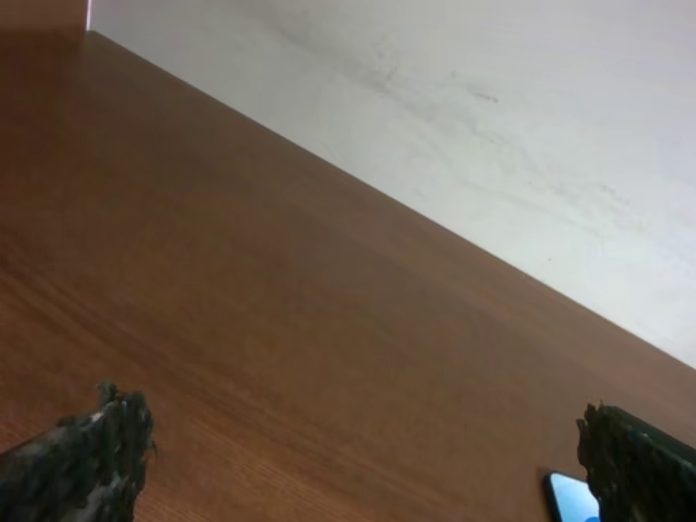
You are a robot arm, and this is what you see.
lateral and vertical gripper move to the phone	14 centimeters to the right; 23 centimeters down.
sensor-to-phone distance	34 centimeters.
